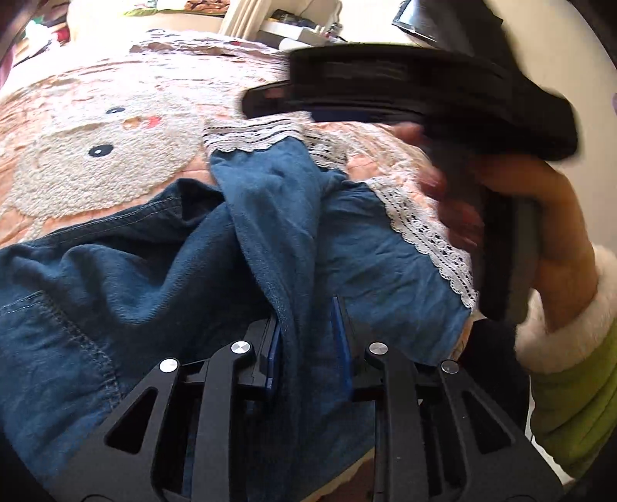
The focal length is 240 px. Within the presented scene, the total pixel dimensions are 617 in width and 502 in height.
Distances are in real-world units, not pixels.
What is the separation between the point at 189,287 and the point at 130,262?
0.040m

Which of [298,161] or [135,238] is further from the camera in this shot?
[298,161]

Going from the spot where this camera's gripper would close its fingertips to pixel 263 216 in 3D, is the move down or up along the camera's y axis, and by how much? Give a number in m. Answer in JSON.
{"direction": "up", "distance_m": 0.051}

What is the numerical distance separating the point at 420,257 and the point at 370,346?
0.180 metres

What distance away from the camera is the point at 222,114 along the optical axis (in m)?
0.275

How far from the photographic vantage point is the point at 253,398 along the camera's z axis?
0.061 m

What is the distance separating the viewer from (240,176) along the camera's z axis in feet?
0.504

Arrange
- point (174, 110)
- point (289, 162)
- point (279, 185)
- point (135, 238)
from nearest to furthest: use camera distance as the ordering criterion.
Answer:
point (135, 238) → point (279, 185) → point (289, 162) → point (174, 110)

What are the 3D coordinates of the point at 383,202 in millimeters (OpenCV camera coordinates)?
(87, -49, 260)

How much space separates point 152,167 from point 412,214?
28.8cm

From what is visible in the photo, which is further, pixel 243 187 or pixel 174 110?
pixel 174 110

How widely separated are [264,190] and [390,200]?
0.578ft

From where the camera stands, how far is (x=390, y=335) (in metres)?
0.145

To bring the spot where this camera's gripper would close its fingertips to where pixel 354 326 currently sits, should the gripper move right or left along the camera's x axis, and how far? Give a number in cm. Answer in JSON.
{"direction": "right", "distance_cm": 1.9}

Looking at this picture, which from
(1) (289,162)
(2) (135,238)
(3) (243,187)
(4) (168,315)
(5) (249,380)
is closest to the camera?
(5) (249,380)

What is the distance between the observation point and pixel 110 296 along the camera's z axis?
0.242 feet

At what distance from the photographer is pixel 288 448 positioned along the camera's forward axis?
3.23 inches

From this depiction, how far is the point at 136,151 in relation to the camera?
17.2cm

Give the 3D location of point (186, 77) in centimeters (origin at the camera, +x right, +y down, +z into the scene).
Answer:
(-24.5, -33.8, 34.1)

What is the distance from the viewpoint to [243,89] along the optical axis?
37.8 centimetres

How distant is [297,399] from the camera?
0.319 ft

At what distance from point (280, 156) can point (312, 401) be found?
7.42 inches

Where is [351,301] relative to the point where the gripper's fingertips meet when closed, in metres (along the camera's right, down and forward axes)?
(0.029, 0.002, 0.023)

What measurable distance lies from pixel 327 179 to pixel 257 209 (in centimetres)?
11.6

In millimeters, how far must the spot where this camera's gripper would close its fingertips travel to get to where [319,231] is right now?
72

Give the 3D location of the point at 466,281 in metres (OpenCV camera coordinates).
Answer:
(0.174, 0.039, 0.218)

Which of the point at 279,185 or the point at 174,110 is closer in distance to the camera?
the point at 279,185
